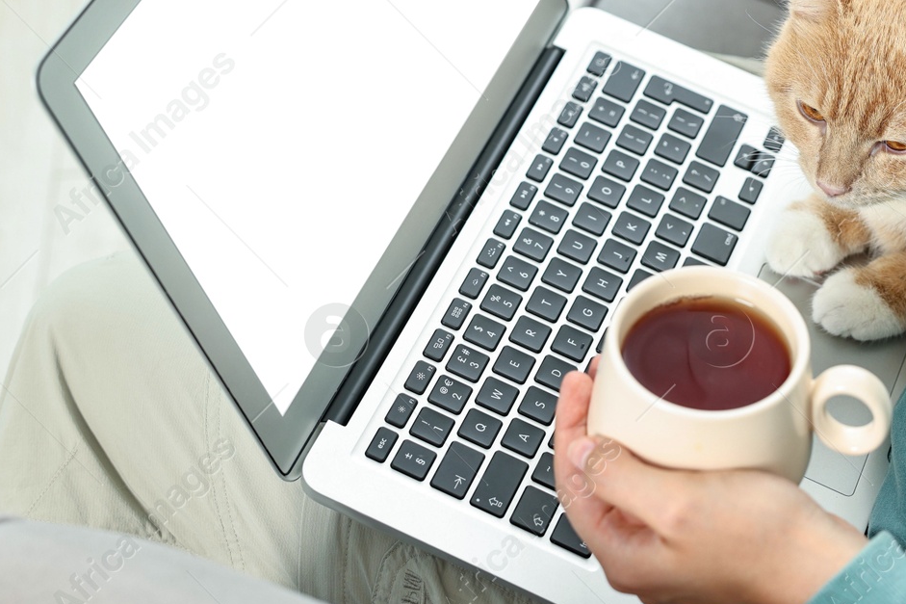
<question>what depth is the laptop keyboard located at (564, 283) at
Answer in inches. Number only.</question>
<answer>30.0</answer>
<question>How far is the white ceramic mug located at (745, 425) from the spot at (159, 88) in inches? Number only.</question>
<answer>11.2</answer>
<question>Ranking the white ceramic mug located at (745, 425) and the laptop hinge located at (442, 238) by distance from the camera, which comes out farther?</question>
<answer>laptop hinge</answer>
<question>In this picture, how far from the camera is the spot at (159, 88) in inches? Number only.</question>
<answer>24.4</answer>
